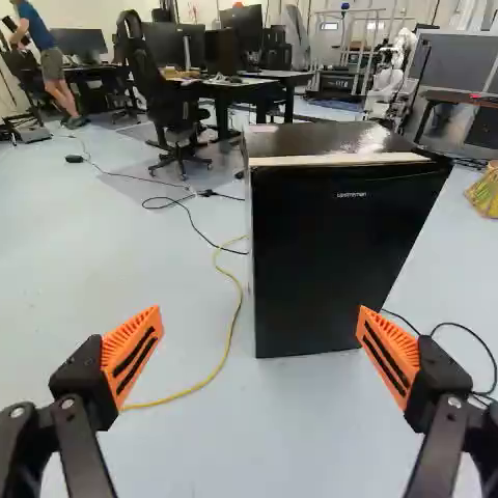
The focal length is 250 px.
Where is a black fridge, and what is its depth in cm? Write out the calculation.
Location: (343, 250)
Endpoints: (250, 241), (417, 236)
Apparent span = √((417 - 250)² + (241 - 236)²) = 167 px
Real span ≈ 46.4 cm
Depth = focal length · real span / apparent span = 250 · 46.4 / 167 = 69.5 cm
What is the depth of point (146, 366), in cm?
99.7
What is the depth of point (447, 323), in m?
1.190
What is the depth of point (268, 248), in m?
0.665
